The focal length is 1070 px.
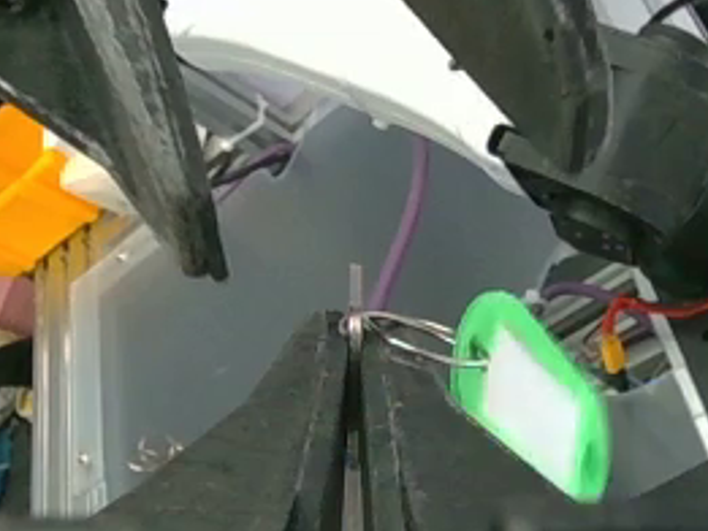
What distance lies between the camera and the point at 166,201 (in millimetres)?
109

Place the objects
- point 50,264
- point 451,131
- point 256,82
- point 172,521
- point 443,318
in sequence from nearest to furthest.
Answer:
1. point 172,521
2. point 451,131
3. point 443,318
4. point 256,82
5. point 50,264

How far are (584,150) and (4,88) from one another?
8.2 centimetres

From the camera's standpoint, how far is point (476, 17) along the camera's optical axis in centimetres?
13.7

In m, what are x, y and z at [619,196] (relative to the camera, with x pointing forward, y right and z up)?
(0.402, 0.100, 0.026)

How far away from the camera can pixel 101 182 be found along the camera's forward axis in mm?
824

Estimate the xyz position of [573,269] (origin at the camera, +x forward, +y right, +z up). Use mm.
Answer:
(559, 115, -2)

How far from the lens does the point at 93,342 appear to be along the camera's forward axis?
0.848 meters

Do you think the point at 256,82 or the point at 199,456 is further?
the point at 256,82

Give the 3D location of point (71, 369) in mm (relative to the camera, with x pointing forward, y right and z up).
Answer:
(854, -223, -82)

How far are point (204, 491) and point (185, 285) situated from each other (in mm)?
717

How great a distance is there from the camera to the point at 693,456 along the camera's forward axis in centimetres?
48.1

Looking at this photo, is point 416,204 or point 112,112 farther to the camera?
point 416,204

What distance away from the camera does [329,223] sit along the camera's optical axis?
71.2 cm

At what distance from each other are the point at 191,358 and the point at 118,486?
0.102m

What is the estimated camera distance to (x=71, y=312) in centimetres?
88.7

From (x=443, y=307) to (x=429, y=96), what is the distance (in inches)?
7.77

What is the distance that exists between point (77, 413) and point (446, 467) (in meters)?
0.771

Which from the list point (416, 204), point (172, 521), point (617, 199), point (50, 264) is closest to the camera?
point (172, 521)

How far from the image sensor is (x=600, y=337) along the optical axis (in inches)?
20.52

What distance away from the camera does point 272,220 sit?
29.72 inches

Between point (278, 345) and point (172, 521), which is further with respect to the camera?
point (278, 345)

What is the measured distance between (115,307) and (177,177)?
2.499 feet
